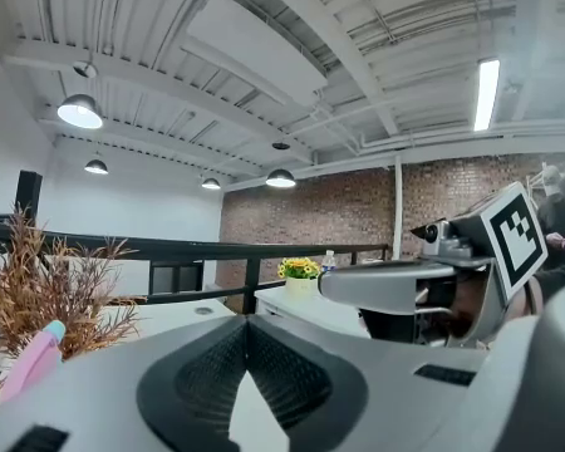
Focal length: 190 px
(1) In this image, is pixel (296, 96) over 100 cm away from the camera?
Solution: Yes.
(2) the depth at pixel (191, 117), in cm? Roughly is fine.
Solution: Around 280 cm.
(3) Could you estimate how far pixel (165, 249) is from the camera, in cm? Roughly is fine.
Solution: Around 68 cm.
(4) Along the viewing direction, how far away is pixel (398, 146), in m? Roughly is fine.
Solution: Around 2.92 m.
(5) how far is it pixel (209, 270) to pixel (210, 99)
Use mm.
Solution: Around 4684 mm.
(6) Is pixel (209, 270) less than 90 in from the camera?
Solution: No.
